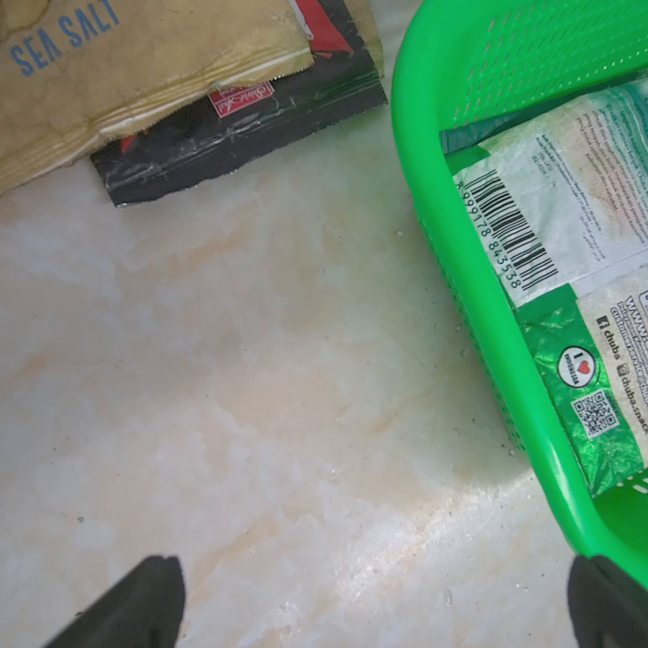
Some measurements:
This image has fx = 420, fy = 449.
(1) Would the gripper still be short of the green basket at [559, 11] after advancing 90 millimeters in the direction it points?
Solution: Yes.
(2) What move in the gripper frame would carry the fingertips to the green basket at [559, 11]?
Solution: The hand-frame displacement from the fingertips to the green basket at [559, 11] is 0.087 meters to the right, 0.122 meters up and 0.164 meters forward.
